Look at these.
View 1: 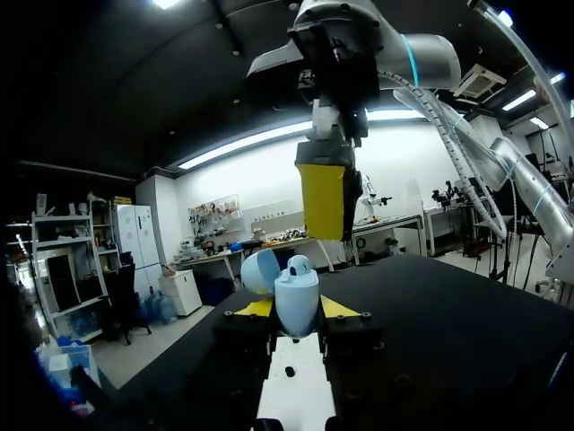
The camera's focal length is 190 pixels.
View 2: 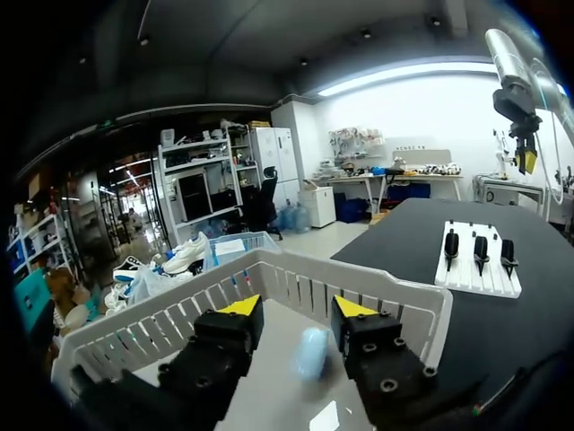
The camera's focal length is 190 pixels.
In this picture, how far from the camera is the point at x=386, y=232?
Seen from the camera, the point at x=386, y=232 lies at a depth of 0.45 m.

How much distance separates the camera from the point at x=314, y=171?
In this image, the depth of the point at x=314, y=171 is roughly 3.87 m.

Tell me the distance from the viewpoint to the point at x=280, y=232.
The point at x=280, y=232 sits 3.20 m from the camera.

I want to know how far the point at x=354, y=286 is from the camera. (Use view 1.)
The distance between the camera and the point at x=354, y=286 comes out to 0.48 m.

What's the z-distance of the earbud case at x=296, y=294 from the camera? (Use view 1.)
The range from the camera to the earbud case at x=296, y=294 is 0.10 m.

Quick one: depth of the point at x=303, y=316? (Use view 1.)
The point at x=303, y=316 appears at a camera distance of 0.10 m.

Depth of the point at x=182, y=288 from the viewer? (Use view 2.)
Measured from the camera, the point at x=182, y=288 is 0.18 m away.

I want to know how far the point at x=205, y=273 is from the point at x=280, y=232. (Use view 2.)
The estimated distance from the point at x=280, y=232 to the point at x=205, y=273 is 3.00 m.

